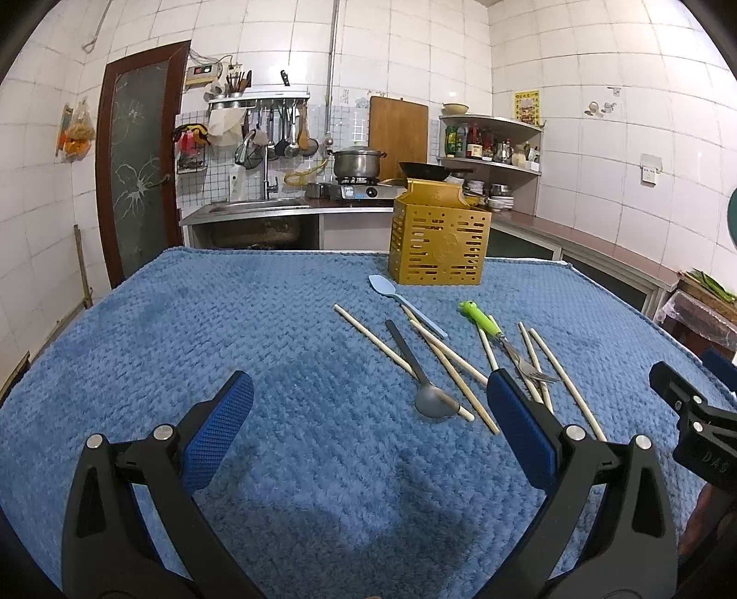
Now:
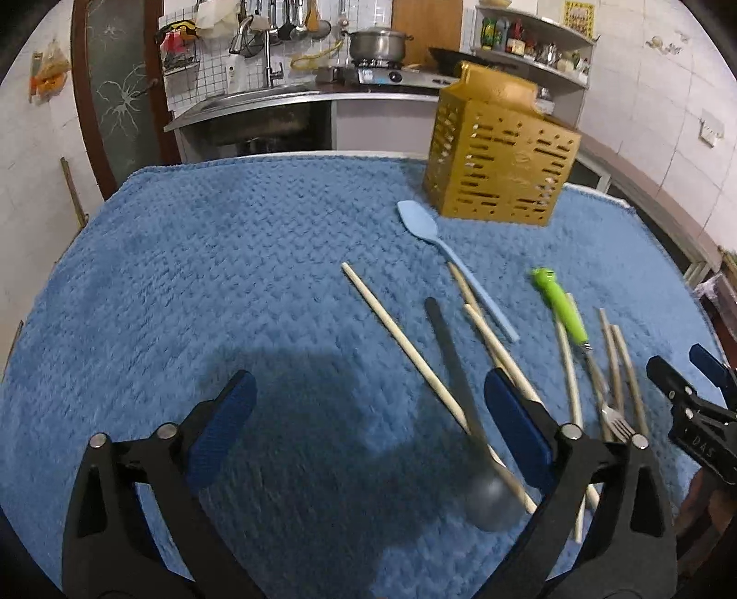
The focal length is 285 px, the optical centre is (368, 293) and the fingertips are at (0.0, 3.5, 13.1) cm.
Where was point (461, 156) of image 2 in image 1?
[406, 242]
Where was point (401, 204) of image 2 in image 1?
[371, 277]
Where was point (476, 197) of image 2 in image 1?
[421, 269]
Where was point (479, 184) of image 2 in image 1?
[421, 259]
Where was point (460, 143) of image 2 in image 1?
[405, 233]
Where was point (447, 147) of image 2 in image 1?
[399, 238]
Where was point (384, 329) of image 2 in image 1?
[360, 333]
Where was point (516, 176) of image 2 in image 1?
[447, 250]
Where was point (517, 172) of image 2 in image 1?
[447, 247]
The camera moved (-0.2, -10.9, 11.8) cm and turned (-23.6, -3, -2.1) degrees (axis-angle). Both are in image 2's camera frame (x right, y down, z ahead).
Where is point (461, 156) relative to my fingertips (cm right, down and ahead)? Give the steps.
In image 1: (406, 242)
Lens distortion: too large to triangulate
Depth by eye: about 23.4 cm
Right of the camera: about 8.7 cm
Down from the camera: about -12.8 cm
Offset = (right, down, depth) - fingertips = (8.7, -12.8, 23.4) - (0.0, 3.5, 13.1) = (8.7, -16.3, 10.3) cm
Would the fingertips close on that exact spot? no
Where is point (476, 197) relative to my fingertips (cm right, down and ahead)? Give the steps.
In image 1: (421, 269)
Lens distortion: too large to triangulate
Depth by eye: about 26.9 cm
Right of the camera: about 11.3 cm
Down from the camera: about -10.0 cm
Offset = (right, down, depth) - fingertips = (11.3, -10.0, 26.9) - (0.0, 3.5, 13.1) = (11.3, -13.5, 13.8) cm
Would the fingertips close on that exact spot? no
